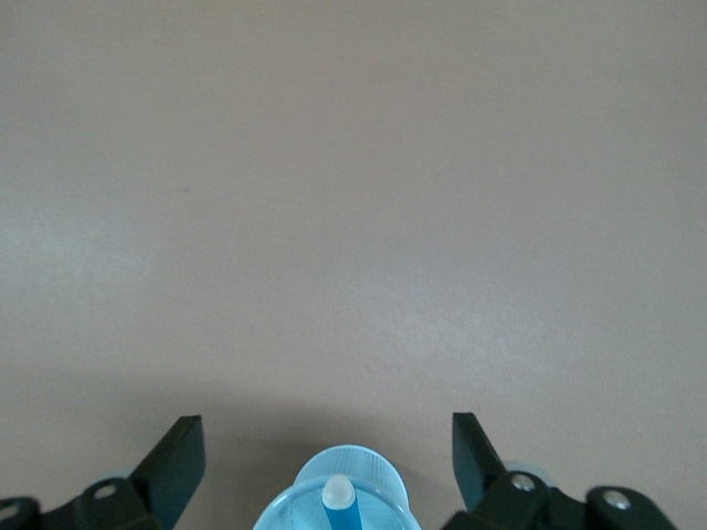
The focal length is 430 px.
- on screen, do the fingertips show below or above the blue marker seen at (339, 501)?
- Above
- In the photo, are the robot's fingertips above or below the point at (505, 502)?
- Above
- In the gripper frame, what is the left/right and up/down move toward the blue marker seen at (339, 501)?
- 0.004 m to the right, then 0.046 m down
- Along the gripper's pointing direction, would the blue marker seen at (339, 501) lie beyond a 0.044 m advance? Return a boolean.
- False
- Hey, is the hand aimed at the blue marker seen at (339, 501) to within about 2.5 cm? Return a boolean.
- False
